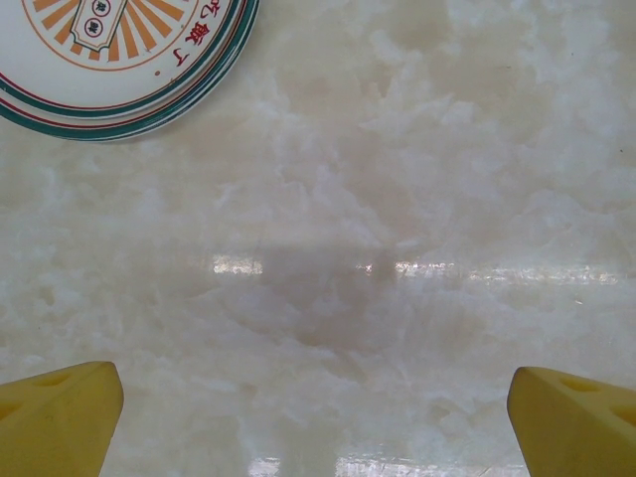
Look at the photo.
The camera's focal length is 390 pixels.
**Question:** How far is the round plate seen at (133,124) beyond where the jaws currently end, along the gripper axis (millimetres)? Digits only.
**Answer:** 159

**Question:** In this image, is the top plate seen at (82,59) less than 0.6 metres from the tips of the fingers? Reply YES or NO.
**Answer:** YES.

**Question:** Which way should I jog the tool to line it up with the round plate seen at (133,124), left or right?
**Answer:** left

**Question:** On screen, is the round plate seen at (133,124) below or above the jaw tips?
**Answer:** Above.

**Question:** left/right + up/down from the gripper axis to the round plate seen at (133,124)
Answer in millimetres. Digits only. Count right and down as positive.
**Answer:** [-104, -35]

